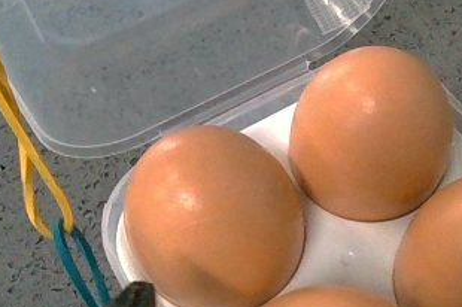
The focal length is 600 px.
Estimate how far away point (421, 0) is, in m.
0.241
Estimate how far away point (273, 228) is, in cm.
13.1
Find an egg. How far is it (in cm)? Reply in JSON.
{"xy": [373, 124], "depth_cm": 13.6}
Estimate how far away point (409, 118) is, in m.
0.137
